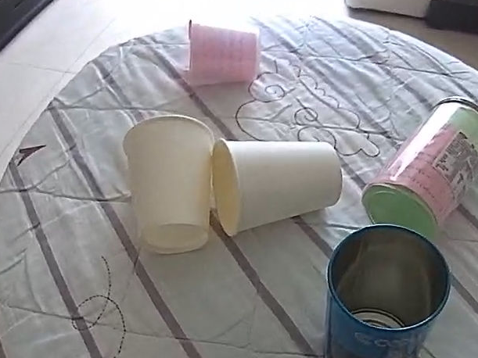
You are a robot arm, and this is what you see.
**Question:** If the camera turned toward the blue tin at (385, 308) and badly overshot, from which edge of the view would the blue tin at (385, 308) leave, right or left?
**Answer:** left

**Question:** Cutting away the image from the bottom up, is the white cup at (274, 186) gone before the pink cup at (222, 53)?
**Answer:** yes

